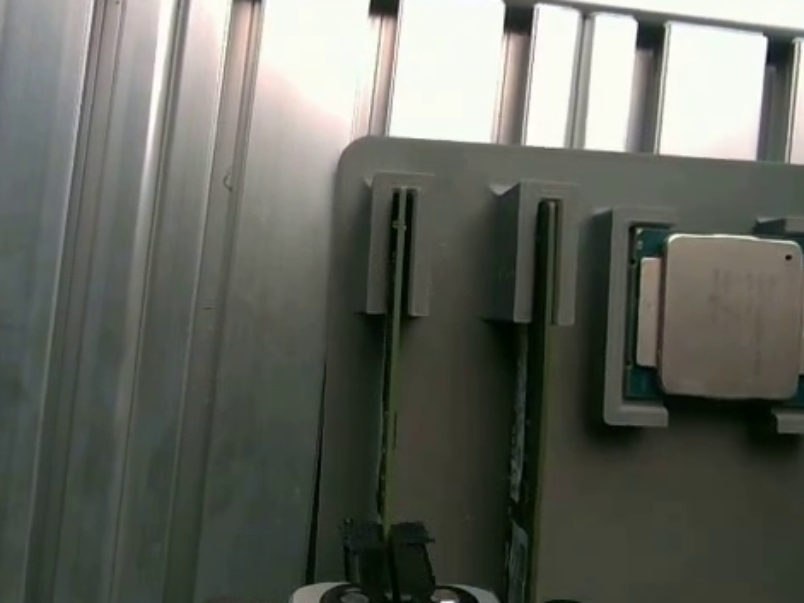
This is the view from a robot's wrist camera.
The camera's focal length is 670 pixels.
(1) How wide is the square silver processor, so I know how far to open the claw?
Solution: roughly 1.5 inches
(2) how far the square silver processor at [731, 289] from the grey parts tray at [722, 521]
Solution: roughly 2.6 inches
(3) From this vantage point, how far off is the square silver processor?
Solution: roughly 6.9 inches
